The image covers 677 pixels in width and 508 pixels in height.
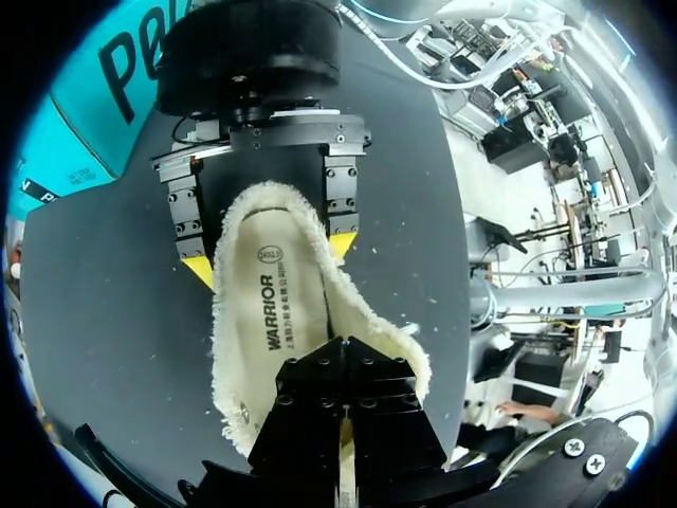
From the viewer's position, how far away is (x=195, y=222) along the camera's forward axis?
0.11m

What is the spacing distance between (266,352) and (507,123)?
219.9 centimetres

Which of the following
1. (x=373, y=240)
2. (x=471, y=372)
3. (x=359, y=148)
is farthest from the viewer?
(x=471, y=372)

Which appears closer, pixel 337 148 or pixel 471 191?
pixel 337 148

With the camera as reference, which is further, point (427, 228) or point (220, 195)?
point (427, 228)

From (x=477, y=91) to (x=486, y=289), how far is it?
152.3 cm

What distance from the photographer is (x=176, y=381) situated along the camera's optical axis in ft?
0.40

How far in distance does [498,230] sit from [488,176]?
1.10 meters

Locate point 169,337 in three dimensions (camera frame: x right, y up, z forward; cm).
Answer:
(-13.8, -6.1, 12.8)

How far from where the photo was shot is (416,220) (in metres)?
0.23

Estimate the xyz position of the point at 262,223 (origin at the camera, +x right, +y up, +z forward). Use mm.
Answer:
(-55, 24, 143)

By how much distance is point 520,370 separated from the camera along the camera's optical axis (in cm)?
113.4

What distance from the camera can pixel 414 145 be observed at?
10.04 inches

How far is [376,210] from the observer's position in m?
0.21

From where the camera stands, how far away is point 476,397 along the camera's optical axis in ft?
4.17

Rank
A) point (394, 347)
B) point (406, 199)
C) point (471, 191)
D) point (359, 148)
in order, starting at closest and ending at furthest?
point (394, 347)
point (359, 148)
point (406, 199)
point (471, 191)

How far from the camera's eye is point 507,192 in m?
1.66

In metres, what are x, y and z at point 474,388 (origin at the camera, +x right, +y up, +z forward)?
(0.982, -0.977, 1.273)

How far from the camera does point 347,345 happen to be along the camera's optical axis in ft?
0.34

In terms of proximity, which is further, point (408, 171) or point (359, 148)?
point (408, 171)

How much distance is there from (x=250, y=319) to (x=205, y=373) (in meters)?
0.07

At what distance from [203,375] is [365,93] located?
0.36 metres

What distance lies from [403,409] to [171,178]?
0.16 m
